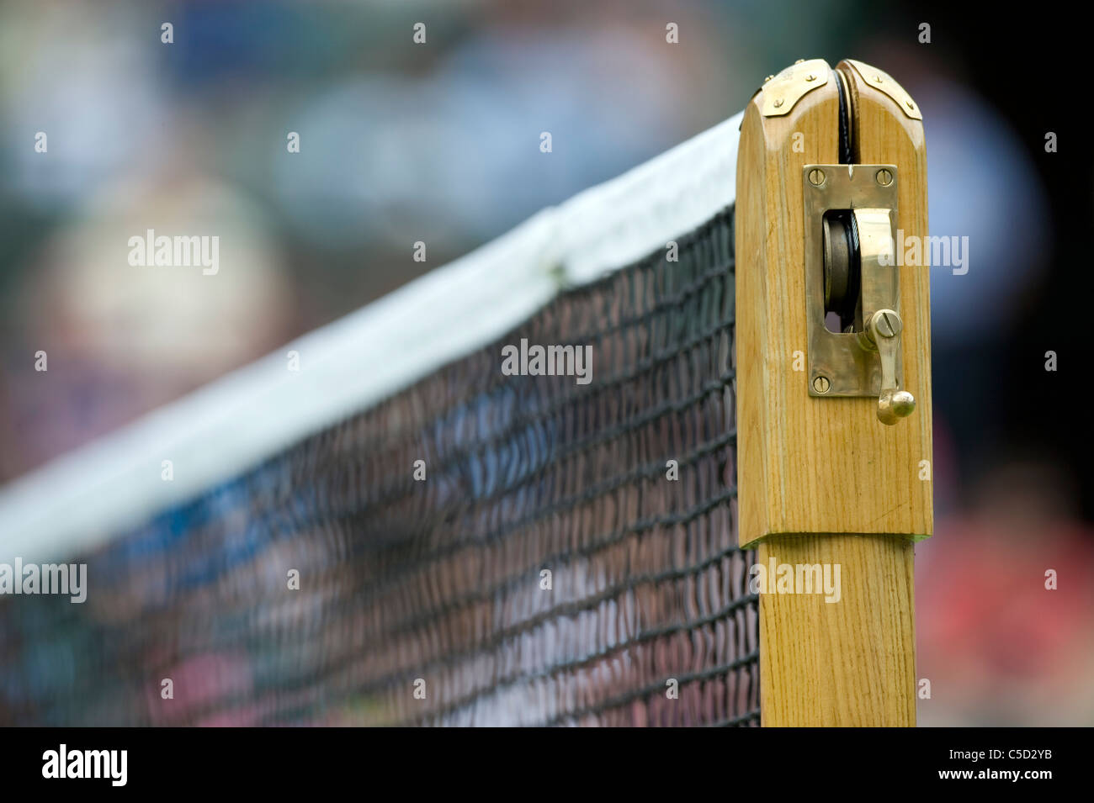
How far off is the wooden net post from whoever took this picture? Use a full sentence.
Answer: The distance between the camera and the wooden net post comes out to 1.26 m.
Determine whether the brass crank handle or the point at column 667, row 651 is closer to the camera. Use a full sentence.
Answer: The brass crank handle and the point at column 667, row 651 differ in depth, and the closer of them is the brass crank handle.
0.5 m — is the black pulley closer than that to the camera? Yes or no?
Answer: no
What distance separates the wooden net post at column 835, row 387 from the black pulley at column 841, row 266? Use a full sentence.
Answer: The distance separating the wooden net post at column 835, row 387 and the black pulley at column 841, row 266 is roughly 0.07 m.
